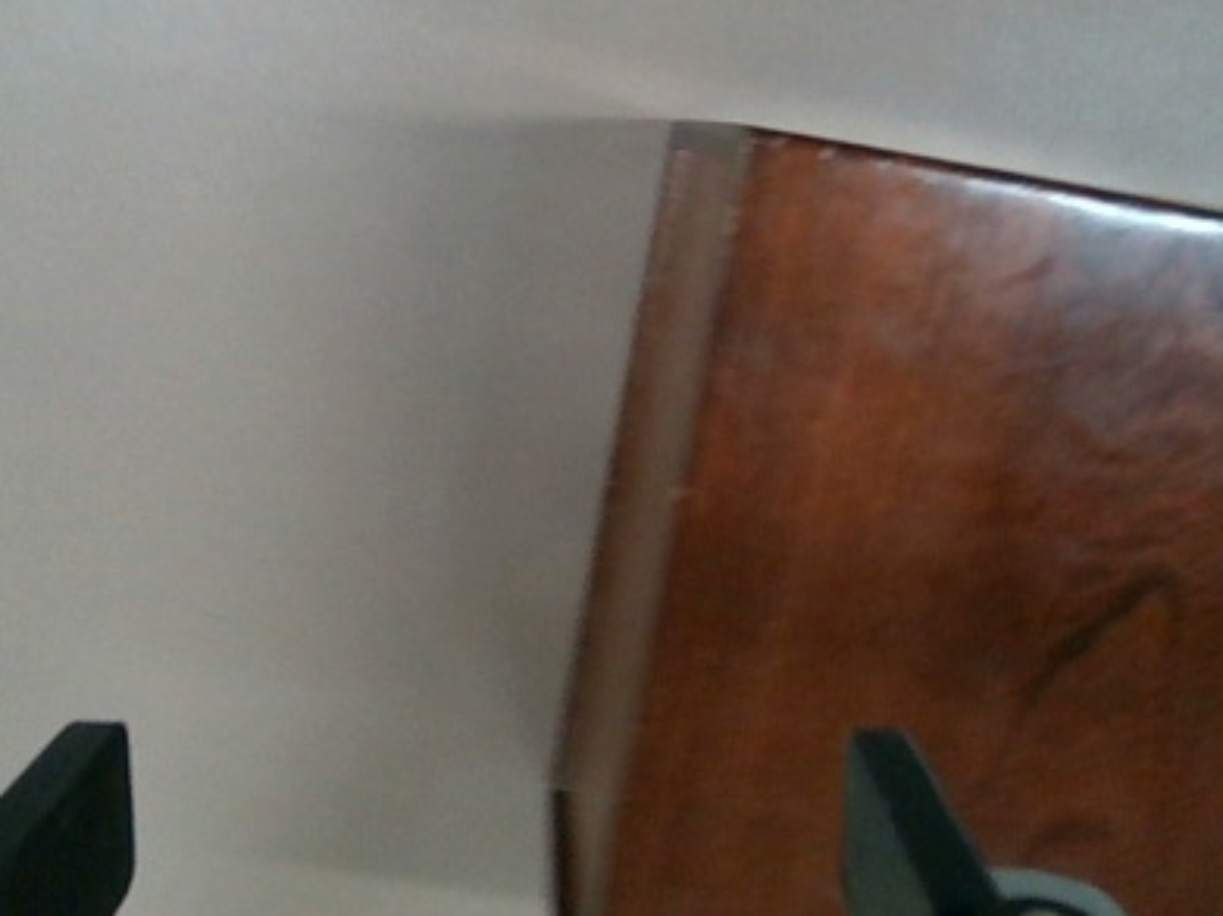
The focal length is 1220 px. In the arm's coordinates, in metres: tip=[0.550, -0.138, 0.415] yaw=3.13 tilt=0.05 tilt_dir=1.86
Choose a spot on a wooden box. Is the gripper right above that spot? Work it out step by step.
Wooden box: at (1021, 636)
Going straight down, the gripper lands at: (528, 339)
Offset right in the image ≈ 0.159 m
Offset up in the image ≈ -0.069 m
Image right, in the arm's axes = (cos(yaw), sin(yaw)) = (cos(3.13), sin(3.13)) = (-1.000, 0.012)
Image up, in the arm's axes = (-sin(yaw), cos(yaw)) = (-0.012, -1.000)
Move = offset right · image right + offset up · image up = 0.159 · (-1.000, 0.012) + (-0.069) · (-0.012, -1.000) = (-0.158, 0.071) m
Target = tip + move = (0.550, -0.138) + (-0.158, 0.071) = (0.392, -0.067) m
Length of the move = √((-0.158)² + 0.071²) = 0.173 m
Lined up (within 0.02 m)? 0.173 ≥ 0.02, so no
